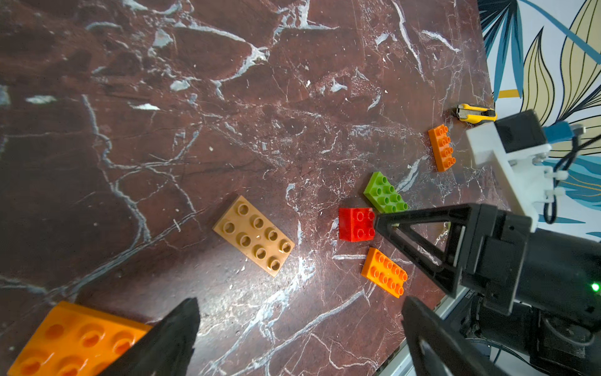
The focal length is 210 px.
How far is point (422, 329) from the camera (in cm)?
8.0
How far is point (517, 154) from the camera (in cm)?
16.9
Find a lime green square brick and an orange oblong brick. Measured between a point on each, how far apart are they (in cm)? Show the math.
Lime green square brick: pixel (380, 193), depth ~ 24.7 cm
Orange oblong brick: pixel (382, 272), depth ~ 24.3 cm
Difference in the image plane ~ 8.5 cm
Depth difference = 24.7 - 24.3 = 0.4 cm
Straight-line distance = sqrt(difference in the image plane**2 + depth difference**2) = sqrt(8.5**2 + 0.4**2) = 8.5 cm
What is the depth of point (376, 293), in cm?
25.0
